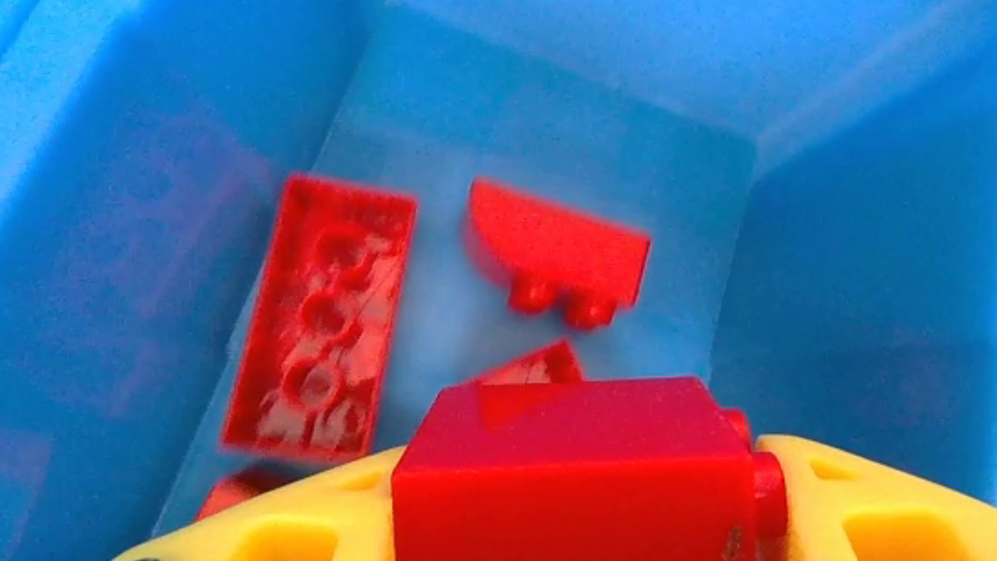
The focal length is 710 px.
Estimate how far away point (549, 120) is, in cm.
21.4
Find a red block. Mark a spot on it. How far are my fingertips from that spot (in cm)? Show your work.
Where the fingertips would meet: pixel (591, 478), depth ≈ 9.3 cm
Red block: pixel (572, 500), depth ≈ 7.3 cm
Forward = object depth - fingertip depth = 7.3 - 9.3 = -2.0 cm
Right of the fingertips ≈ -0.2 cm
Down from the fingertips ≈ -0.5 cm
Straight-line distance = √(forward² + right² + down²) = √((-2.0)² + (-0.2)² + (-0.5)²) = 2.1 cm
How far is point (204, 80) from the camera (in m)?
0.115
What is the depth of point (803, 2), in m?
0.162
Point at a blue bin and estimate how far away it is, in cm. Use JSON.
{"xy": [872, 9], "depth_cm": 15.6}
